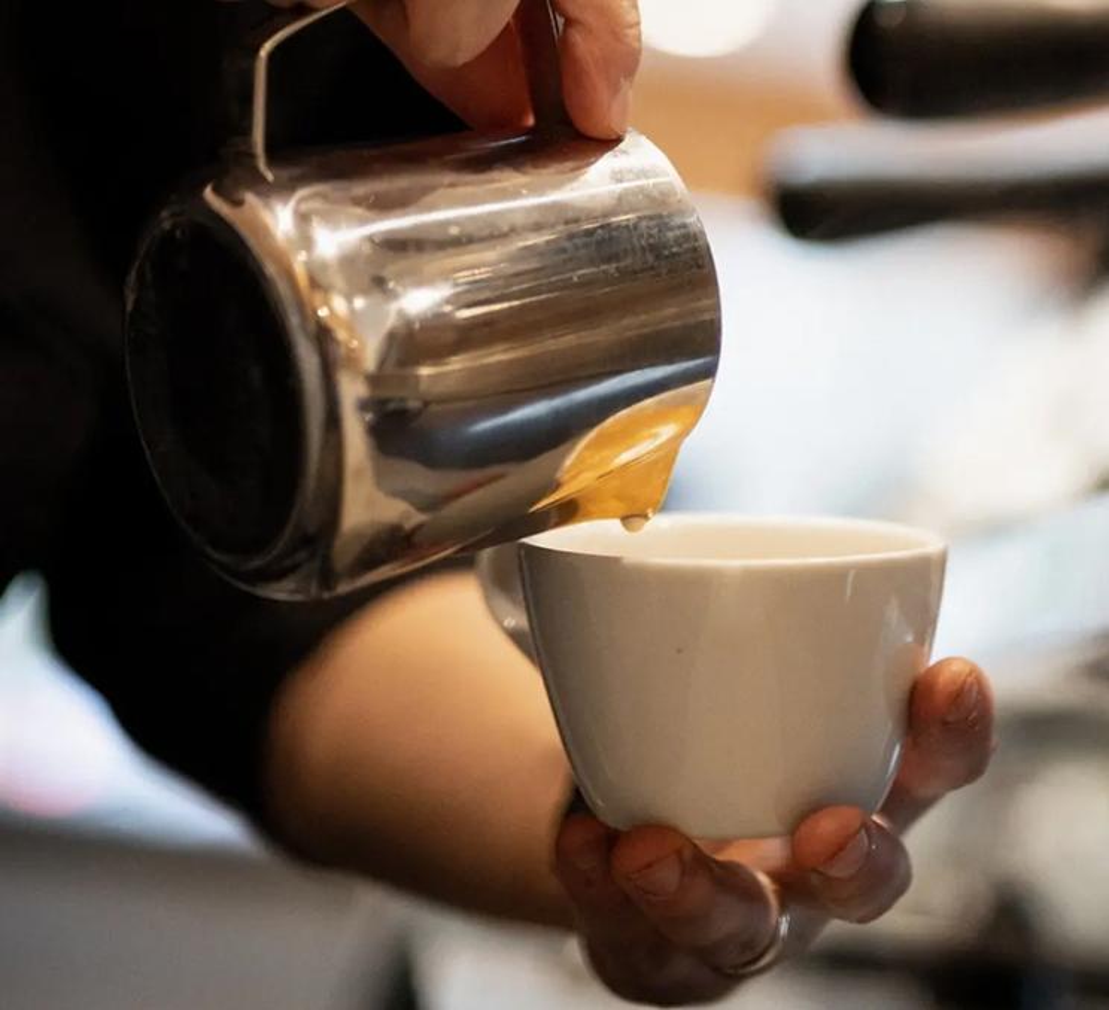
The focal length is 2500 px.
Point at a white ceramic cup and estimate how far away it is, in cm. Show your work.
Position in the image: (725, 662)
Endpoints: (506, 630), (921, 671)
Size in the image = sqrt((921 - 506)^2 + (671 - 630)^2) = 417 px
True size: about 8.9 cm
Depth = focal length * true size / size in the image = 2500 * 8.9 / 417 = 53.4 cm
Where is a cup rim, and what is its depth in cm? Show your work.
Position in the image: (753, 522)
Endpoints: (520, 542), (947, 545)
Size in the image = sqrt((947 - 520)^2 + (545 - 542)^2) = 427 px
True size: about 9.5 cm
Depth = focal length * true size / size in the image = 2500 * 9.5 / 427 = 55.6 cm
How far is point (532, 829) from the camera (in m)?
0.693
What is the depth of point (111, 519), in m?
0.759
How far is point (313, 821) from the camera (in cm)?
73.5
